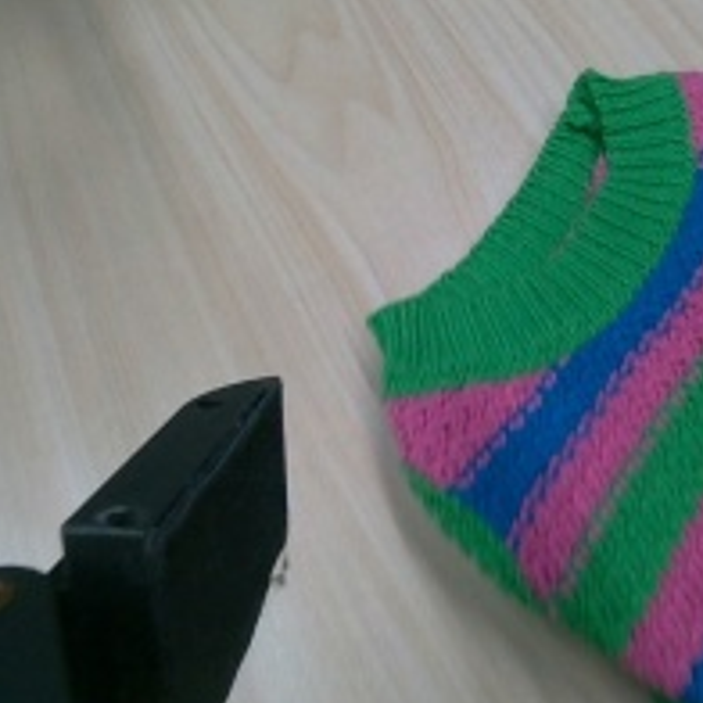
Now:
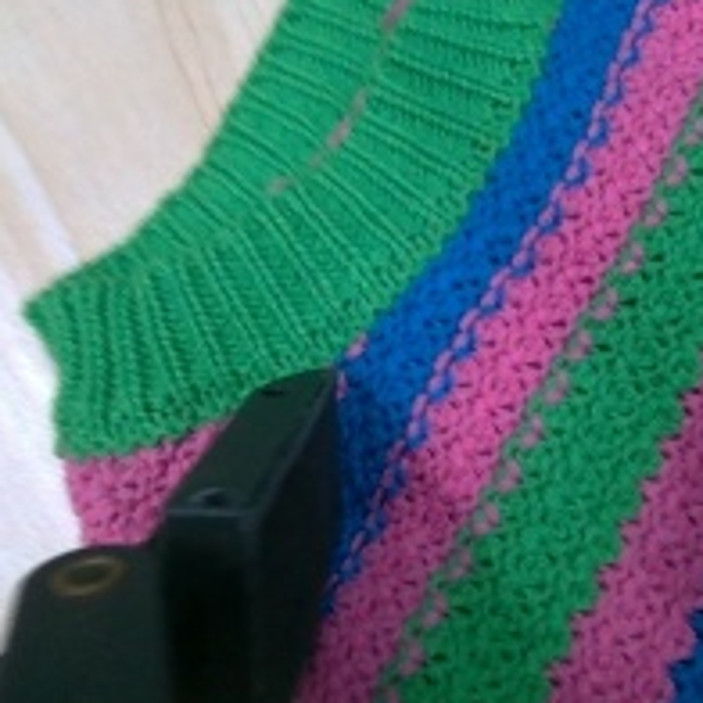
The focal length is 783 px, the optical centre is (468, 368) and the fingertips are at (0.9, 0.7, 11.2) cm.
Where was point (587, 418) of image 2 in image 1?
[695, 415]
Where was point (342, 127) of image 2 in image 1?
[559, 247]
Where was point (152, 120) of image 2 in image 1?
[439, 241]
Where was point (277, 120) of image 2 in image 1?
[520, 240]
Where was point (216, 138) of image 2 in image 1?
[481, 250]
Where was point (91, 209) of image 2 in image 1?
[402, 289]
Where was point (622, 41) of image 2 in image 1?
out of view
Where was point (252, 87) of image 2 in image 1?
[506, 221]
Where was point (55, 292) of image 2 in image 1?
[390, 309]
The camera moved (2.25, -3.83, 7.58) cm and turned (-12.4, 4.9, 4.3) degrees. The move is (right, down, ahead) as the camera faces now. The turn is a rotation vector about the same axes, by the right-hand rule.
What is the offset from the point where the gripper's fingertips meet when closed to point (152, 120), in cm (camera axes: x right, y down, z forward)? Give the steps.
In image 1: (439, 241)
Lens distortion: small
Corrected for the turn = (439, 241) rotated by (12.4, -4.9, -4.3) degrees = (351, 62)
Parallax in x = 351 - 152 = 199 px
Pixels from centre = 351 - 468 = -117 px
Depth = (focal length × move right - pixels from centre × move ahead) / parallax = (783 × 2.25 - (-117) × 7.58) / 199 = (1761.75 - (-886.86)) / 199 = 2648.61 / 199 = 13.3 cm
Right of the camera = (x - centre x) × depth / focal length = (152 - 468) × 13.3 / 783 = -5.4 cm
Down from the camera = (y - centre y) × depth / focal length = (120 - 368) × 13.3 / 783 = -4.2 cm
Offset = (right, down, depth) - fingertips = (-5.4, -4.2, 13.3) - (0.9, 0.7, 11.2) = (-6.3, -4.9, 2.1) cm
Would closing now pinch that exact spot? no
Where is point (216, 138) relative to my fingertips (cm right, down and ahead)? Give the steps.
In image 1: (481, 250)
Lens distortion: small
Corrected for the turn = (481, 250) rotated by (12.4, -4.9, -4.3) degrees = (396, 69)
Parallax in x = 396 - 216 = 180 px
Pixels from centre = 396 - 468 = -72 px
Depth = (focal length × move right - pixels from centre × move ahead) / parallax = (783 × 2.25 - (-72) × 7.58) / 180 = (1761.75 - (-545.76)) / 180 = 2307.51 / 180 = 12.8 cm
Right of the camera = (x - centre x) × depth / focal length = (216 - 468) × 12.8 / 783 = -4.1 cm
Down from the camera = (y - centre y) × depth / focal length = (138 - 368) × 12.8 / 783 = -3.8 cm
Offset = (right, down, depth) - fingertips = (-4.1, -3.8, 12.8) - (0.9, 0.7, 11.2) = (-5.0, -4.5, 1.6) cm
Would closing now pinch that exact spot? no
